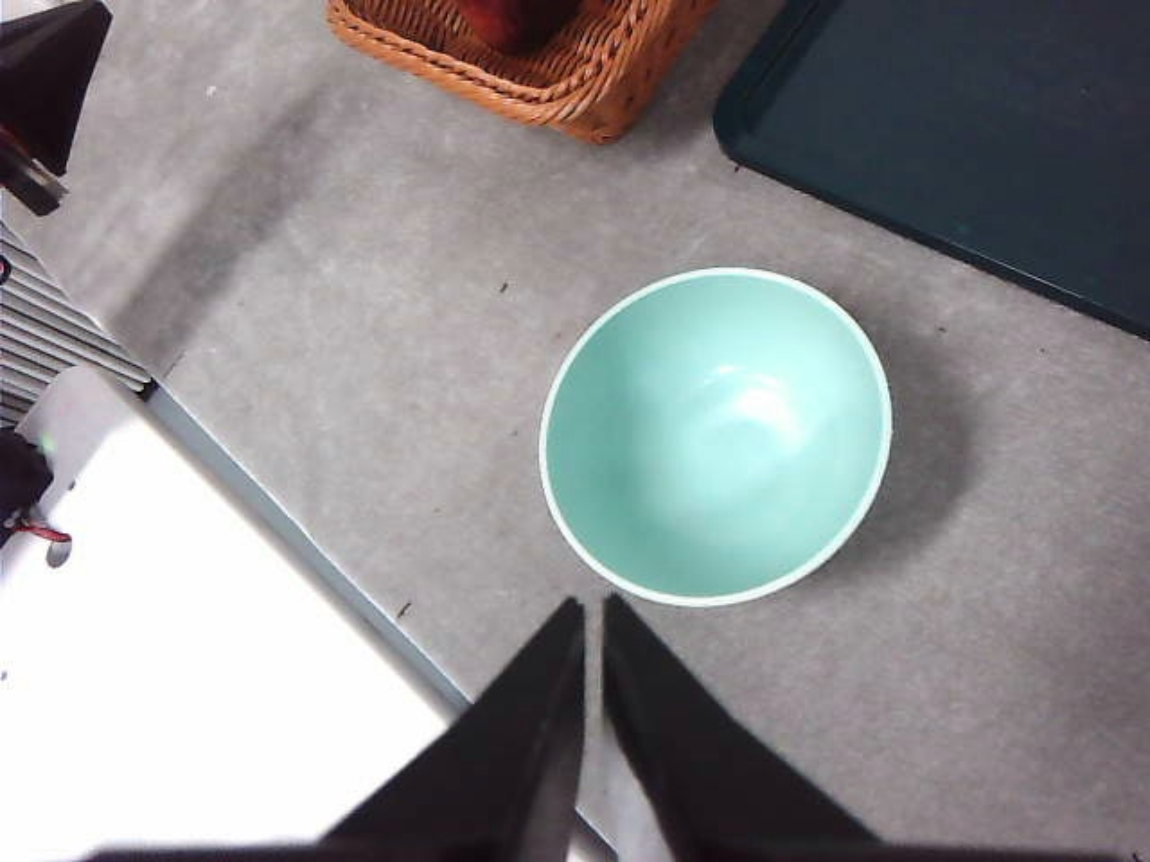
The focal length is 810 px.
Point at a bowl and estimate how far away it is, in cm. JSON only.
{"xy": [716, 435], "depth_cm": 32.7}
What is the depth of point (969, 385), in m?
0.298
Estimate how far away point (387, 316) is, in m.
0.419
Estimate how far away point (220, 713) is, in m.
0.377
